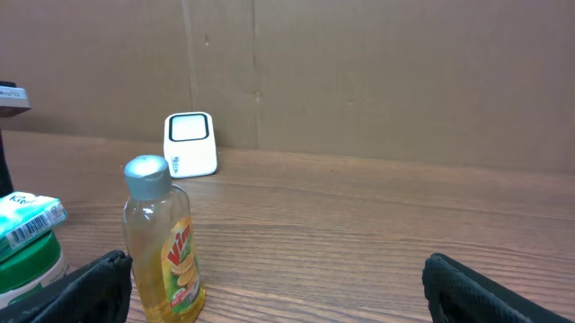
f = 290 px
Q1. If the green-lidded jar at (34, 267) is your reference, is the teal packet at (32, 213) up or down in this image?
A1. up

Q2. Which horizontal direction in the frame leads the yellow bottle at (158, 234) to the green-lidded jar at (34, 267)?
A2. left

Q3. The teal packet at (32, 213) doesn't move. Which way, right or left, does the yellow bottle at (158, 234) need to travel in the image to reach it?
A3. left

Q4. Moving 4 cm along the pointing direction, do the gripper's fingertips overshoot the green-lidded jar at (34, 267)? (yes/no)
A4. no

